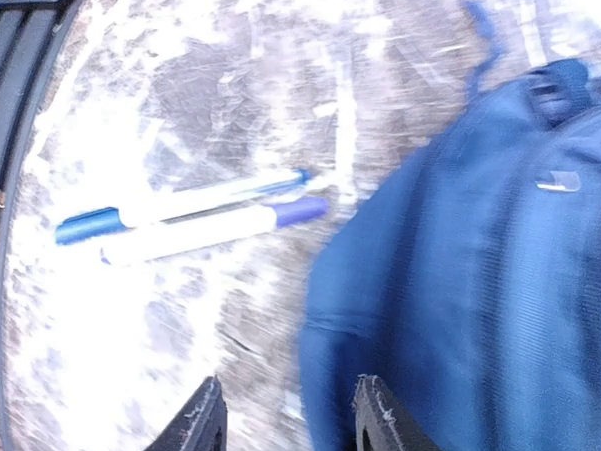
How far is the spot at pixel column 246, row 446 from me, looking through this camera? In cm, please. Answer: I'd say 17.3 cm.
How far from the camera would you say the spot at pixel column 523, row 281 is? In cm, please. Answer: I'd estimate 9.9 cm.
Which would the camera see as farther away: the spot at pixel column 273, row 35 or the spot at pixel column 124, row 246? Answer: My answer is the spot at pixel column 273, row 35.
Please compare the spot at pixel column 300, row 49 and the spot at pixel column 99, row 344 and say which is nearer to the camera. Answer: The spot at pixel column 99, row 344 is closest.
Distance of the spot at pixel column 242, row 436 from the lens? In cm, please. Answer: Somewhere near 17.3 cm.
